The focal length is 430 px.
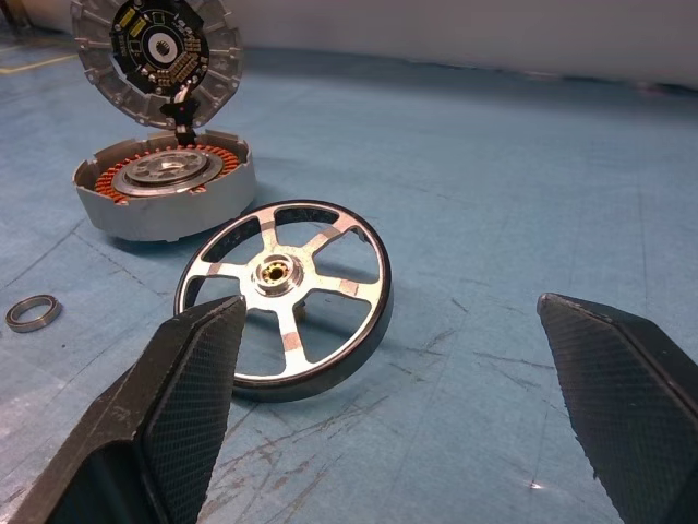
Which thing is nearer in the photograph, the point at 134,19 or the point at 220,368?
the point at 220,368

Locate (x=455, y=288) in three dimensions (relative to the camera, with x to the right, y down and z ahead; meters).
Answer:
(0.052, 0.012, 0.200)

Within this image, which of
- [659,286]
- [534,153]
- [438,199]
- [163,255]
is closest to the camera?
[659,286]

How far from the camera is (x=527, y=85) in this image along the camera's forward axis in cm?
43.2

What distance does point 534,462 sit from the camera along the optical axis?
13.5 centimetres

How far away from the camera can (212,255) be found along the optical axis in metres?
0.19

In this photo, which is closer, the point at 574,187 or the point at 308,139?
the point at 574,187

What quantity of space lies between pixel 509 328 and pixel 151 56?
0.25 metres

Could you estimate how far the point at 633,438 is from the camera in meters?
0.07

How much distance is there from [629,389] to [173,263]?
207 mm

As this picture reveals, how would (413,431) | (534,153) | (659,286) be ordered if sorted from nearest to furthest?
(413,431), (659,286), (534,153)

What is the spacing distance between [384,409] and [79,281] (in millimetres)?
167

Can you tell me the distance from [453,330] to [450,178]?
5.51 inches

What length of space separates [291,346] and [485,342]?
7.8 cm

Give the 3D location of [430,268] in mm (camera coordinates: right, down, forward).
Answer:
(43, 2, 213)

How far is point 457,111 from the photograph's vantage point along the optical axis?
385mm

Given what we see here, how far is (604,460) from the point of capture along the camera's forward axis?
7.9cm

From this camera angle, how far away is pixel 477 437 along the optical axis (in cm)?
14.2

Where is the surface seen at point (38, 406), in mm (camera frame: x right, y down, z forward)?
(-113, 53, 159)

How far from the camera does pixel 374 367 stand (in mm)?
167

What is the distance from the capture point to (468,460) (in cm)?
13.6

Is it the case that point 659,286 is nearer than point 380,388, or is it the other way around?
point 380,388

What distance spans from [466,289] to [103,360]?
159 millimetres
